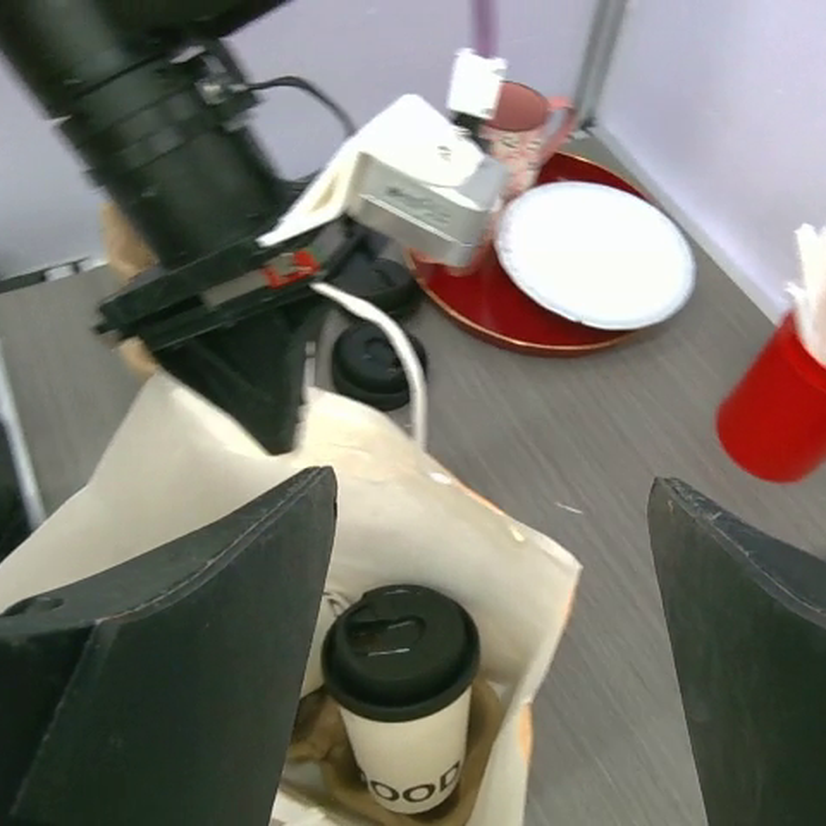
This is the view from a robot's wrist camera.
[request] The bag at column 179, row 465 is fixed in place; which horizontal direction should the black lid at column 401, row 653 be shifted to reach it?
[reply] Left.
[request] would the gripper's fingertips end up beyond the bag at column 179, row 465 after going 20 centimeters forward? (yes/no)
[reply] Yes.
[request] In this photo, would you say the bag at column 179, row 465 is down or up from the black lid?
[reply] Up.
